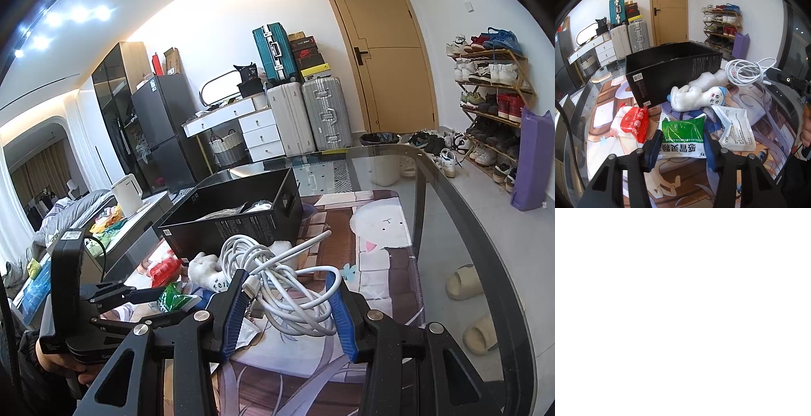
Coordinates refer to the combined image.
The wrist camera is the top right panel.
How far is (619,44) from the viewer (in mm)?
1181

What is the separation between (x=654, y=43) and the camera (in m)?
1.910

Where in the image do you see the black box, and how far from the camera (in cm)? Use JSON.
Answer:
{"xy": [673, 72], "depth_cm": 14.3}

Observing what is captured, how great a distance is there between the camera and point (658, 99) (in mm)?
164

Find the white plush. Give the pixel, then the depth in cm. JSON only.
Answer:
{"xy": [696, 97], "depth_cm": 14.3}

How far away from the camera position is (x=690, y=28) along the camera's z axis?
1937 millimetres

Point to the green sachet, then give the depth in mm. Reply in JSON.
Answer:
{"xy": [683, 137], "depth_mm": 111}

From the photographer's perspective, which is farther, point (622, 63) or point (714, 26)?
point (622, 63)

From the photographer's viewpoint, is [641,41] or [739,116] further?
[641,41]

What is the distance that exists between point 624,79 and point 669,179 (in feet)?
0.885

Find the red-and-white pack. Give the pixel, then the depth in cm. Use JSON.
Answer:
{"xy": [630, 124], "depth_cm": 11.5}

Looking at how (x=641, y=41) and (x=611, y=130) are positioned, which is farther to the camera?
(x=641, y=41)

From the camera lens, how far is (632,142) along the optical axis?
0.124 m

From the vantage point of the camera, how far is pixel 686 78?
163 millimetres

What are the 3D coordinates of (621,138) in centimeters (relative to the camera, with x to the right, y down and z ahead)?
(-9.6, 5.0, 12.7)

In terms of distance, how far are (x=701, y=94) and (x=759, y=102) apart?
0.488 feet

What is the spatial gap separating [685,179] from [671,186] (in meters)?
0.020

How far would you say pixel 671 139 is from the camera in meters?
0.111

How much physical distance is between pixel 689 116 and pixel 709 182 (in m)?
0.102

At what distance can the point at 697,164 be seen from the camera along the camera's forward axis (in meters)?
0.106

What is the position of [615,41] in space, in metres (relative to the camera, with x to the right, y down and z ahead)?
(-1.142, -1.096, 1.096)
